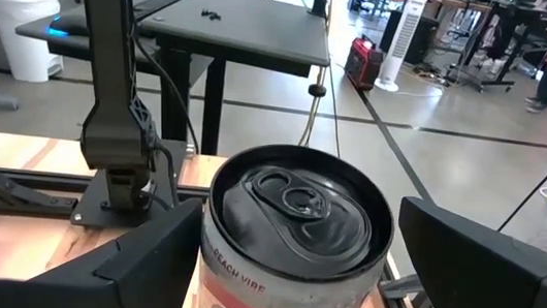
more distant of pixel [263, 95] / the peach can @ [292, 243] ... pixel [263, 95]
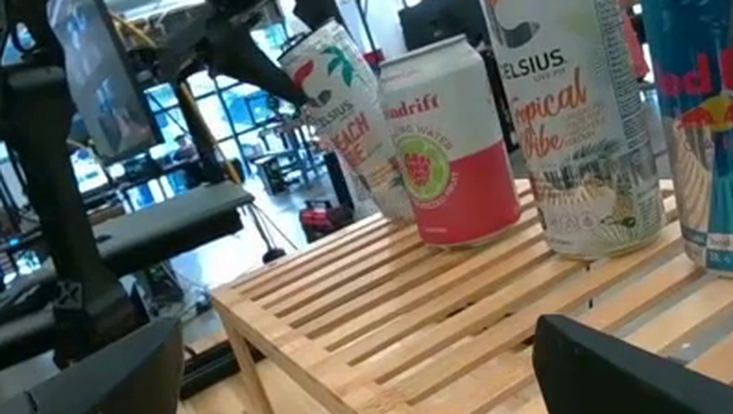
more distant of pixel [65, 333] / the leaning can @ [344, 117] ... pixel [65, 333]
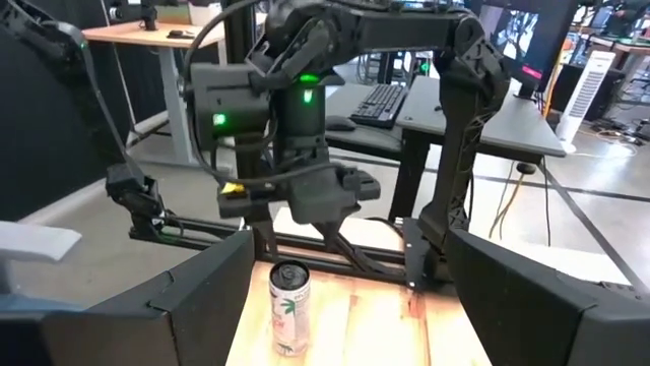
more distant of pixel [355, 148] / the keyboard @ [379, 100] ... the keyboard @ [379, 100]
